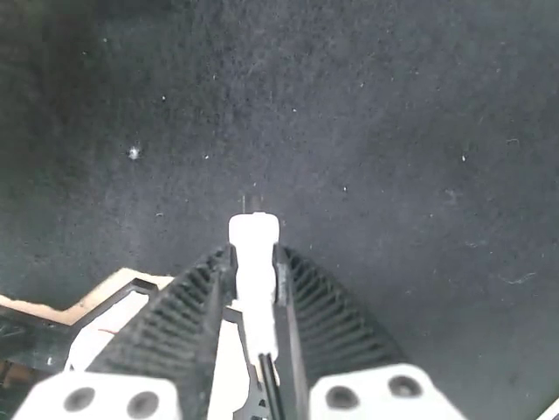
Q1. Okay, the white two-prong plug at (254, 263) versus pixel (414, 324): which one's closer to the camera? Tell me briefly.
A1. The closer one is the white two-prong plug at (254, 263).

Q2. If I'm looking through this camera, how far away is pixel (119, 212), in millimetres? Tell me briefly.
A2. I'd estimate 206 mm.

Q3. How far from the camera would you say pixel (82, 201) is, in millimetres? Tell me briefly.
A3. Looks like 204 mm.

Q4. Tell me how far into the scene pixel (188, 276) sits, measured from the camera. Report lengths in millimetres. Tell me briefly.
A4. Roughly 110 mm from the viewpoint.

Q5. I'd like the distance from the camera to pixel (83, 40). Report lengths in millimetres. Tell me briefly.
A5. 173 mm or so.

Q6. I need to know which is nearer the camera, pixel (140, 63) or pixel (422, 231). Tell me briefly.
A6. Pixel (140, 63) is closer.

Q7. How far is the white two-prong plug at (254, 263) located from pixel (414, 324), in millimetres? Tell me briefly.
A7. Roughly 146 mm in a straight line.

